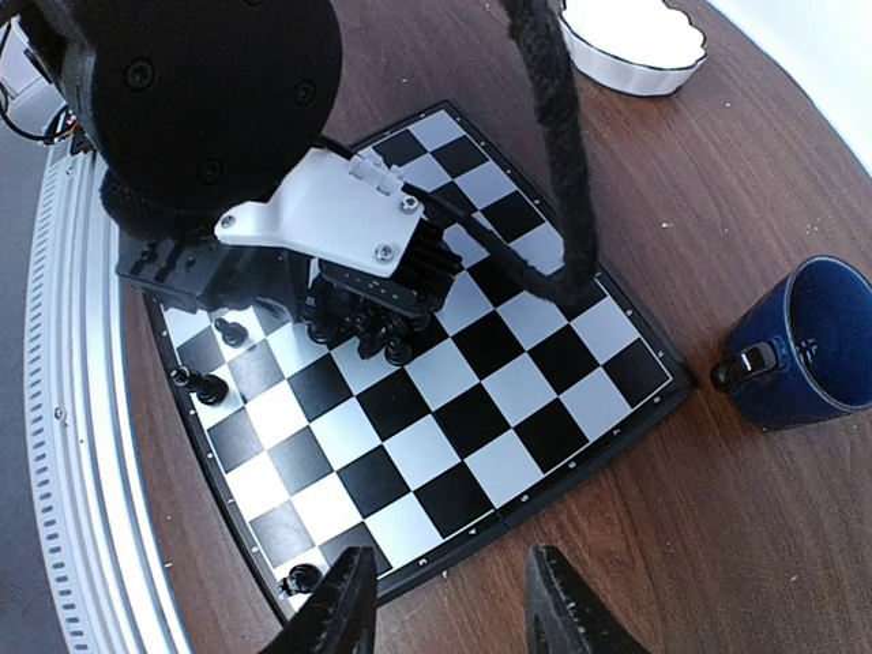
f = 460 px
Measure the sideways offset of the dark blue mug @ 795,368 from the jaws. right by 17.2 cm
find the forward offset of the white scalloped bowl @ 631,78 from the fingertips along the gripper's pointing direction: approximately 32.0 cm
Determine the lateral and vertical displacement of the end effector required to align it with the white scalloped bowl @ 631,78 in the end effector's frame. right by 15.4 cm, then up by 14.3 cm
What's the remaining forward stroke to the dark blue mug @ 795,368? approximately 9.6 cm
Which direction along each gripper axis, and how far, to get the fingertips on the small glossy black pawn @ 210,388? left by 14.3 cm, then down by 5.1 cm, then forward by 15.4 cm
